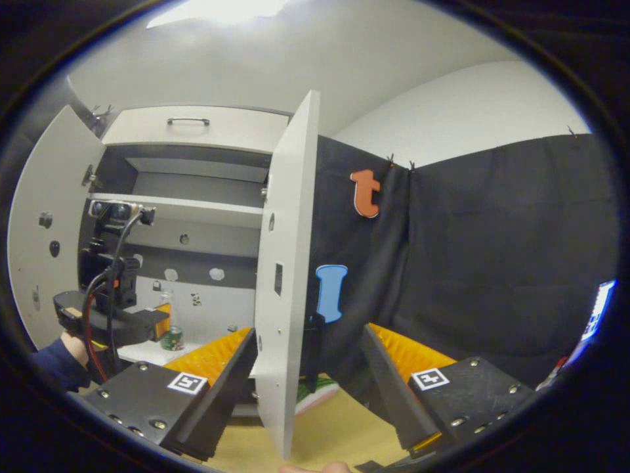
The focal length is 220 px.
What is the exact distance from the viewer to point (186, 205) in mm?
388

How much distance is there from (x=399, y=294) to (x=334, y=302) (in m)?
0.40

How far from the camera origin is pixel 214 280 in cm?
64.9

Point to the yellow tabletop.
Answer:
(344, 420)

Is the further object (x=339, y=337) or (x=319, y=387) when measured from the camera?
(x=339, y=337)

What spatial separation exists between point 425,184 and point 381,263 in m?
0.59

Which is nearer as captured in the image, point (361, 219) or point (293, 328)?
point (293, 328)

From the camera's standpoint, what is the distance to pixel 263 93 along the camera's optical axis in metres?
1.62

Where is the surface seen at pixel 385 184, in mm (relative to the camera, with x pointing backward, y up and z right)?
(-1111, 329, 398)

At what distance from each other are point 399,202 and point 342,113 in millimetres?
1660

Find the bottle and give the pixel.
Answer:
(173, 339)

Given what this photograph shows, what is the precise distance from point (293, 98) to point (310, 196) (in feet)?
7.20

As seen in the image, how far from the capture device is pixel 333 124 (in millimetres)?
2309

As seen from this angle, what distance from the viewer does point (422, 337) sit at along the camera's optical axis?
865 mm

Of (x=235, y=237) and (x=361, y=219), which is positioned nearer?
(x=235, y=237)

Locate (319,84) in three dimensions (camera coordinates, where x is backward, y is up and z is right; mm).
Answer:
(-1555, 1679, 68)

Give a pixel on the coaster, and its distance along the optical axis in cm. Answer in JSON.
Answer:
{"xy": [321, 392], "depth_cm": 59.5}

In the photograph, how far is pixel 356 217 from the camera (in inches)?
39.65

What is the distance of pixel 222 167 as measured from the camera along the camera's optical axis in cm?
55.9

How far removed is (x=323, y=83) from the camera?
153.9cm
